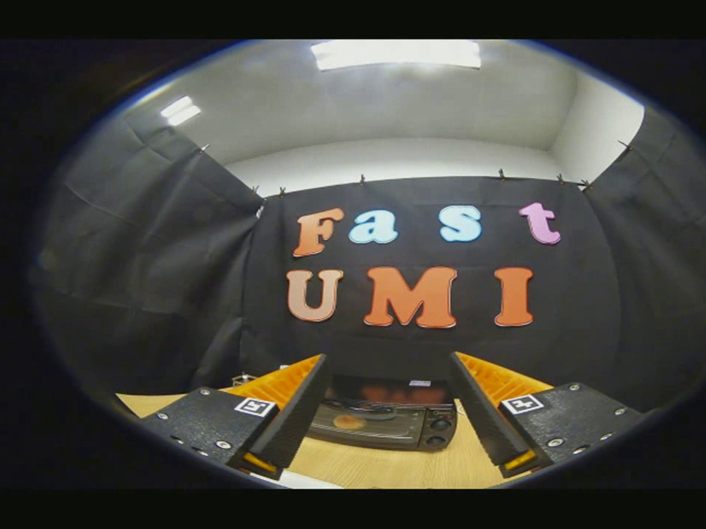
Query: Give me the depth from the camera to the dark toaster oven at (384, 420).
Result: 356 mm
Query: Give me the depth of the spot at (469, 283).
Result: 878 mm
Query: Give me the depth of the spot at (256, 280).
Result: 1212 mm
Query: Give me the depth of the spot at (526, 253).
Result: 835 mm
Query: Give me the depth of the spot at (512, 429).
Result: 50 mm
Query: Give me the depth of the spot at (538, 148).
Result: 1921 mm
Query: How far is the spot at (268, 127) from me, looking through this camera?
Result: 2117 mm
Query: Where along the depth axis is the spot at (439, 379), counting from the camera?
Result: 776 mm
